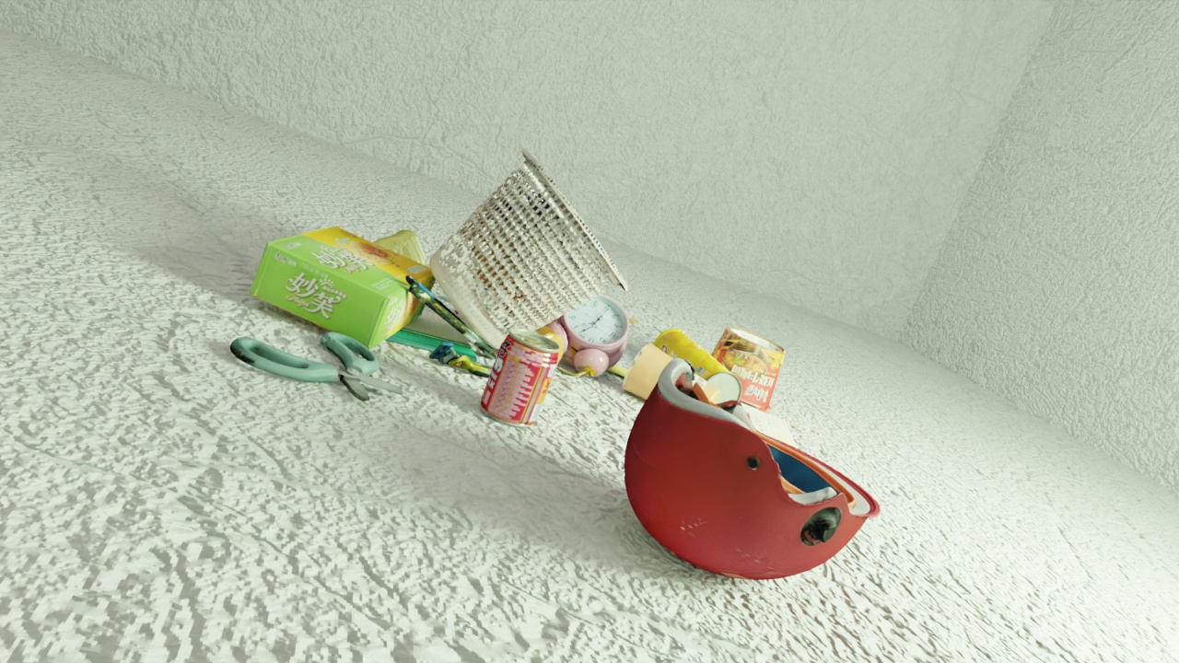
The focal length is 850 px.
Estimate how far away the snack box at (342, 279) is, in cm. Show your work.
Opposite edges: (250, 286), (432, 286)
Physical size across the line of sight: about 22.5 cm
Size in pixels = 432 - 250 = 182 px
Depth = focal length * physical size / size in pixels = 850 * 22.5 / 182 = 105.1 cm
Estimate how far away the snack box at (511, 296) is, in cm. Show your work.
Opposite edges: (476, 296), (552, 296)
Physical size across the line of sight: about 13.1 cm
Size in pixels = 552 - 476 = 76 px
Depth = focal length * physical size / size in pixels = 850 * 13.1 / 76 = 146.5 cm
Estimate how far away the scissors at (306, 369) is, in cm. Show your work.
Opposite edges: (231, 342), (403, 392)
Physical size across the line of sight: about 18.2 cm
Size in pixels = sqrt((403 - 231)^2 + (392 - 342)^2) = 179 px
Depth = focal length * physical size / size in pixels = 850 * 18.2 / 179 = 86.4 cm
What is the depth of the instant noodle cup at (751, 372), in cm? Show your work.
Opposite edges: (712, 354), (777, 380)
Physical size across the line of sight: about 12.0 cm
Size in pixels = sqrt((777 - 712)^2 + (380 - 354)^2) = 70 px
Depth = focal length * physical size / size in pixels = 850 * 12.0 / 70 = 145.7 cm
